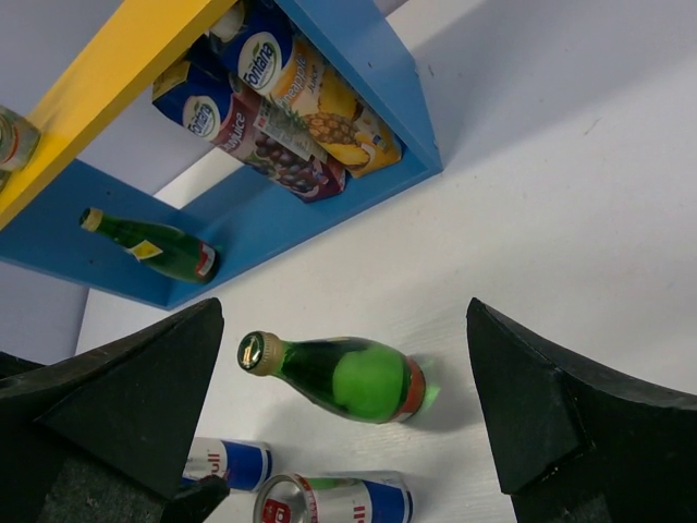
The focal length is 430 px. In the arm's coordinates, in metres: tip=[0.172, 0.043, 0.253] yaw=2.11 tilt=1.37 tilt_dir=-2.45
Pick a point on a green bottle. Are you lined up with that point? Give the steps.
Green bottle: pixel (349, 376)
Spot straight below the gripper: (542, 396)
Error right in the image ≈ -0.102 m
Error up in the image ≈ 0.009 m
Image right, in the arm's axes = (cos(yaw), sin(yaw)) = (cos(2.11), sin(2.11)) = (-0.513, 0.858)
Image up, in the arm's axes = (-sin(yaw), cos(yaw)) = (-0.858, -0.513)
Move = error right * image right + error up * image up = -0.102 * (-0.513, 0.858) + 0.009 * (-0.858, -0.513) = (0.045, -0.092) m
Goal = tip + move = (0.172, 0.043) + (0.045, -0.092) = (0.217, -0.049) m
Length of the move = sqrt(0.045^2 + (-0.092)^2) = 0.102 m
Lined up (within 0.02 m)? 0.102 >= 0.02, so no
